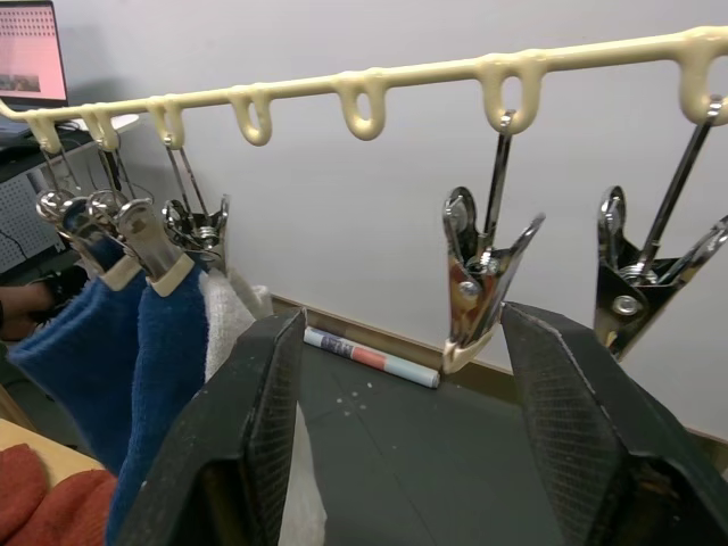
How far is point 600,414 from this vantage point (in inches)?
2.52

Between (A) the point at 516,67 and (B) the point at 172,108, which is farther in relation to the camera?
(B) the point at 172,108

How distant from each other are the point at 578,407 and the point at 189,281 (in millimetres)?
155

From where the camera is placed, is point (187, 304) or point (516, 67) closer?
point (516, 67)

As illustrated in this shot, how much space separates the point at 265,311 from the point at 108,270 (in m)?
0.072

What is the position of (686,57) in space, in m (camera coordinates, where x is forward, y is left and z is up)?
(0.091, -0.067, 0.044)

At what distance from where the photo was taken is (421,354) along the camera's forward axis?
1.228 metres

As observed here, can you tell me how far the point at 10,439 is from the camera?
0.318 m

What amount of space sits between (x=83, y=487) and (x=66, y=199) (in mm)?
207

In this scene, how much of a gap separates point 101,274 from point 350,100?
142 mm

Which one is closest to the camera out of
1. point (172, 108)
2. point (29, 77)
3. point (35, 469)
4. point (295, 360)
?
point (295, 360)

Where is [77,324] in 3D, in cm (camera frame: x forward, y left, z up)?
(19.9, 13.0, -2.5)

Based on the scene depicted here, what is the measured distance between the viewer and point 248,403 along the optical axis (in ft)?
0.217

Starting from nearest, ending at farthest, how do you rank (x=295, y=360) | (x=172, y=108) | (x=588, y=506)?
(x=588, y=506), (x=295, y=360), (x=172, y=108)

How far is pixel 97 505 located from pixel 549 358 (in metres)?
0.307

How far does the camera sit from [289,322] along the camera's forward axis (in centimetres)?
9.3

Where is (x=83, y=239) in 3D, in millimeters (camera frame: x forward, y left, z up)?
(186, 119, 13)

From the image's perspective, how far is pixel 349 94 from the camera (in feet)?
0.419

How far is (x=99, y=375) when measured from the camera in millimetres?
209

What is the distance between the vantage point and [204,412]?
0.066 metres

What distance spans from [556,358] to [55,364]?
0.704 ft

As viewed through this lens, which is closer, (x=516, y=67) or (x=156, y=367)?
(x=516, y=67)

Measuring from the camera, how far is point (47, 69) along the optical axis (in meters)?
0.996
